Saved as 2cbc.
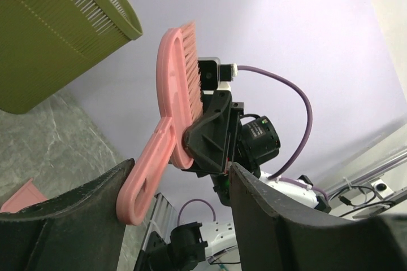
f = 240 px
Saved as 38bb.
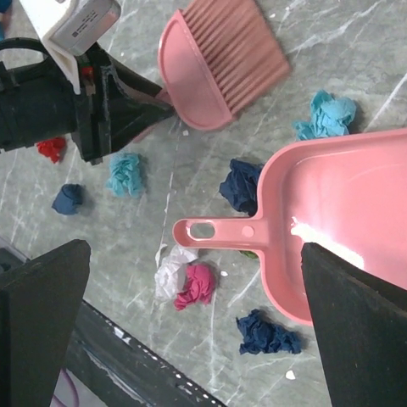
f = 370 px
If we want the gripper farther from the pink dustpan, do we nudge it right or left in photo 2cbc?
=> Right.
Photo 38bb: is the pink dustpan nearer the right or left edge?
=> Right.
